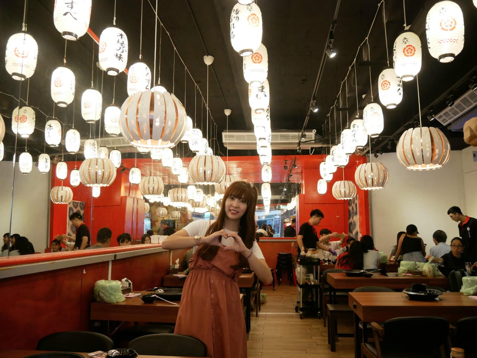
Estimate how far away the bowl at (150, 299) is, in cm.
320.4
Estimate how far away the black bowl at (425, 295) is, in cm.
327.0
